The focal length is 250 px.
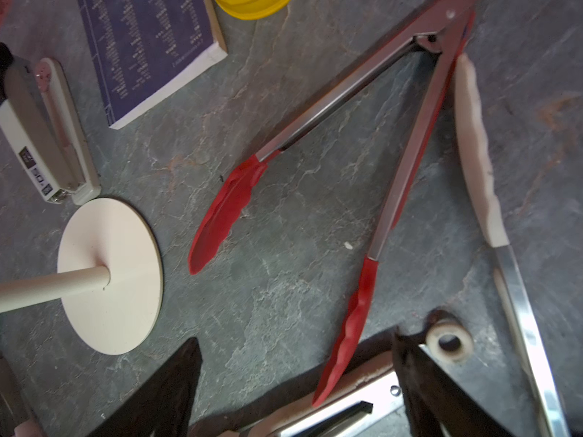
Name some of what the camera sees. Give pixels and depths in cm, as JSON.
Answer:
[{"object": "hinge", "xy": [433, 40], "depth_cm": 13.5}]

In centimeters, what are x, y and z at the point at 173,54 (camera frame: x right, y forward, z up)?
(-9.5, 19.7, 12.4)

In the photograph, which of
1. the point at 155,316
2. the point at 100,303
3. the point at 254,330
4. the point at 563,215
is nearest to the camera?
the point at 563,215

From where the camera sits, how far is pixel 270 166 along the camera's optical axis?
7.24 inches

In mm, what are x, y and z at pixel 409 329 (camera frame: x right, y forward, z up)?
(75, 157, -66)

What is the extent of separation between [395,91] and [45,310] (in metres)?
0.400

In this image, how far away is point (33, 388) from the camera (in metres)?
0.288

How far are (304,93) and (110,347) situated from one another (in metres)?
0.276

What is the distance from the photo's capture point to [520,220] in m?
0.135

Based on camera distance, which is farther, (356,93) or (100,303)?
(100,303)

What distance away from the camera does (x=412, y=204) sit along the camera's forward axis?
15.3 cm

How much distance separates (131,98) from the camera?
214 millimetres

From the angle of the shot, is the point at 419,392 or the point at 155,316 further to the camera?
the point at 155,316

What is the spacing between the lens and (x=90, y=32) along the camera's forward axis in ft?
0.752

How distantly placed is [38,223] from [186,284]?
209 millimetres

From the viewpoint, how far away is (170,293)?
0.219 meters

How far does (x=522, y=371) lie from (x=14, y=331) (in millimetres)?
489

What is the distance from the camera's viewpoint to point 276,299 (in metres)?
0.186
